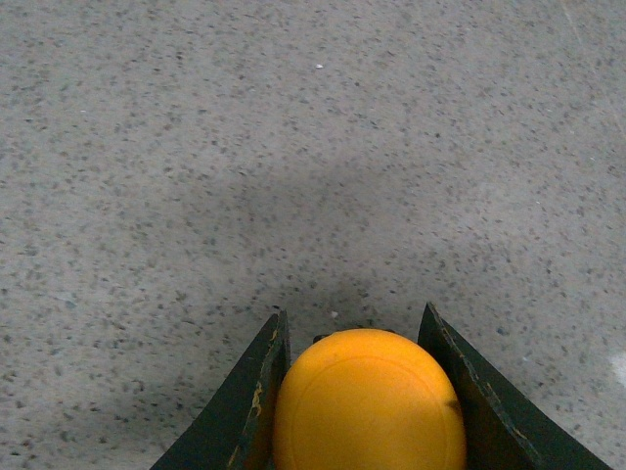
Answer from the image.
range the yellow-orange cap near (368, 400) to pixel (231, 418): 2.6 cm.
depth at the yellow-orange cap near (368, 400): 7.4 cm.
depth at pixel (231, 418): 6.5 cm.
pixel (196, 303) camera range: 14.8 cm.
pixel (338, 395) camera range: 7.5 cm.
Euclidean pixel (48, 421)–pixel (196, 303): 6.0 cm.
